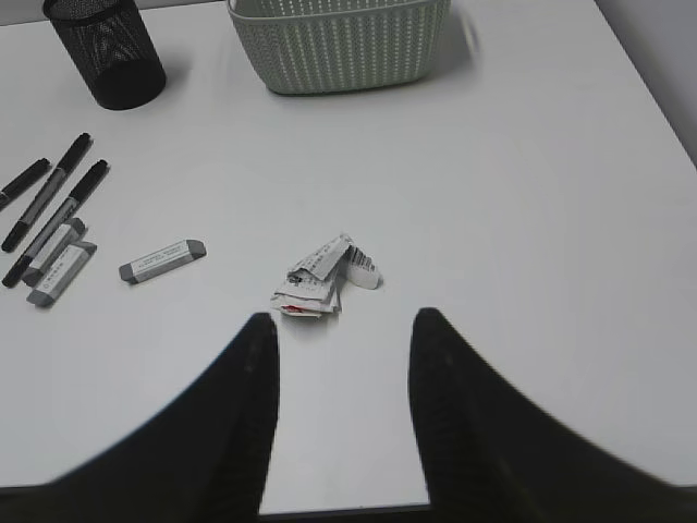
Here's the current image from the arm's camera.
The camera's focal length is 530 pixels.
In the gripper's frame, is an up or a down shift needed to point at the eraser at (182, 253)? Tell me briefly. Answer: It's down in the gripper's frame.
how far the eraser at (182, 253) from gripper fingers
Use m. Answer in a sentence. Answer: Measured at the fingertips, my distance to the eraser at (182, 253) is 0.299 m.
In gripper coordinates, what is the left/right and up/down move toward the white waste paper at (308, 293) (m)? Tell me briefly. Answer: Shift 0.021 m to the left and 0.108 m down.
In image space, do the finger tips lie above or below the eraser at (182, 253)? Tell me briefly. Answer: The finger tips appear below the eraser at (182, 253) in the photo.
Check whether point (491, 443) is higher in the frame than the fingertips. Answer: No.
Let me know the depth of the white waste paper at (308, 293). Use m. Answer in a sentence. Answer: The white waste paper at (308, 293) sits 0.361 m from the camera.
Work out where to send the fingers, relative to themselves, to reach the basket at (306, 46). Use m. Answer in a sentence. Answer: Getting the fingertips onto the basket at (306, 46) requires moving 0.025 m to the left, 0.036 m up and 0.384 m forward.
